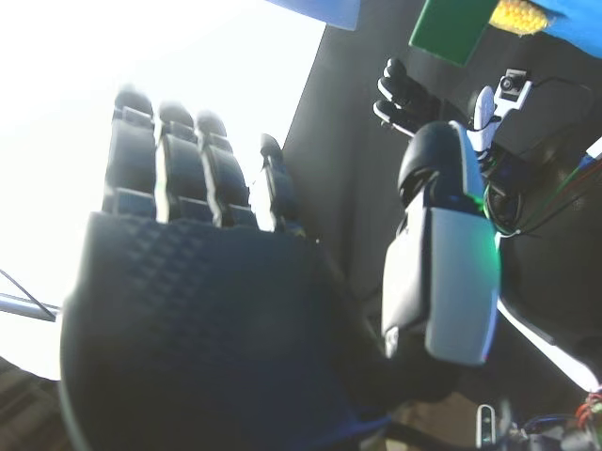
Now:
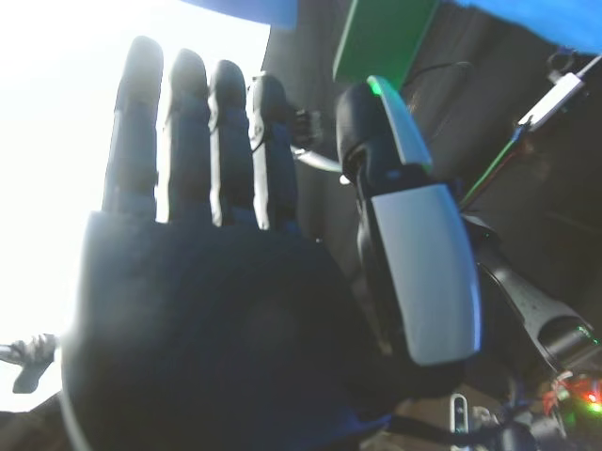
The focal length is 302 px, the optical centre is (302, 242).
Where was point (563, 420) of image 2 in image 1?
[597, 433]
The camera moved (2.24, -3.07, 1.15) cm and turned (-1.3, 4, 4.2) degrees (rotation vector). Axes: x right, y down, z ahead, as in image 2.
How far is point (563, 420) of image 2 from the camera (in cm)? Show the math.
Same point in image 1: (597, 433)
Lens distortion: too large to triangulate
Depth ≈ 39.9 cm
